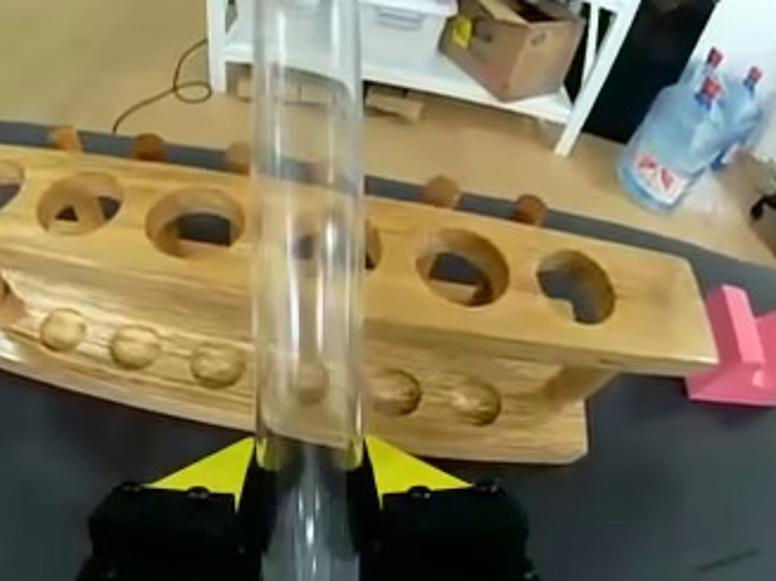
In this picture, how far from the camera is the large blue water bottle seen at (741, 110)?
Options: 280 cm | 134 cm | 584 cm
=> 134 cm
